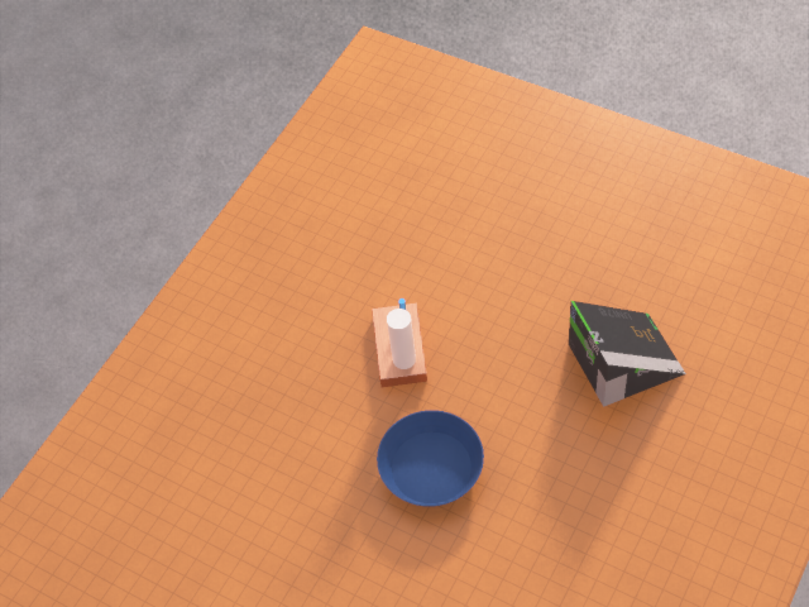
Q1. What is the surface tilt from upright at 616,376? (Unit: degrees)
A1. 0°

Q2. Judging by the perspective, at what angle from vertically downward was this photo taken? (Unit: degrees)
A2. 34°

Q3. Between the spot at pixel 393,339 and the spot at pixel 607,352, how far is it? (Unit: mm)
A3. 153 millimeters

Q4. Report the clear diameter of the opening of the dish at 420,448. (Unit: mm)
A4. 74 millimeters

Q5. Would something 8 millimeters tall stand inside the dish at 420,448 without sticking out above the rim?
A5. Yes

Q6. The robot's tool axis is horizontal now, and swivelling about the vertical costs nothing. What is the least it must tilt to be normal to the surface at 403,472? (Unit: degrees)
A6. 90°

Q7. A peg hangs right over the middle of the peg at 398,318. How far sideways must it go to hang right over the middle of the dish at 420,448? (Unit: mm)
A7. 88 millimeters

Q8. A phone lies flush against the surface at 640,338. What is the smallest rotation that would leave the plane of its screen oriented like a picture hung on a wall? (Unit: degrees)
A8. 49°

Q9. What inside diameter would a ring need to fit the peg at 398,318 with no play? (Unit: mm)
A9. 18 millimeters

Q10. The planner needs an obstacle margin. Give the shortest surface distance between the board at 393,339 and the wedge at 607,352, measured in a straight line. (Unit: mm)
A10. 110 millimeters

